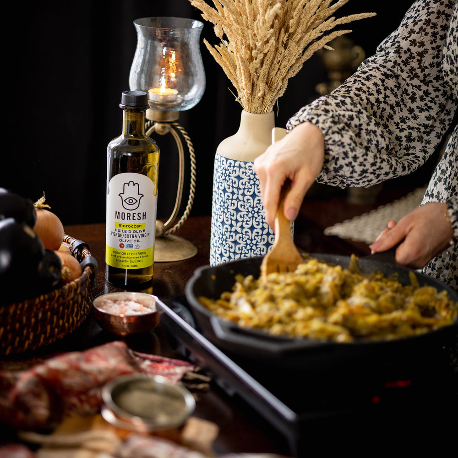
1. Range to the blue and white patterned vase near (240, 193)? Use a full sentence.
The blue and white patterned vase near (240, 193) appears at a camera distance of 49.3in.
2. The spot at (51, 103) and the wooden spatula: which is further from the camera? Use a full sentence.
Depth comparison of the spot at (51, 103) and the wooden spatula: the farther is the spot at (51, 103).
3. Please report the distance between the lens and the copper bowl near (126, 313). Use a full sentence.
From the lens, the copper bowl near (126, 313) is about 43.8in away.
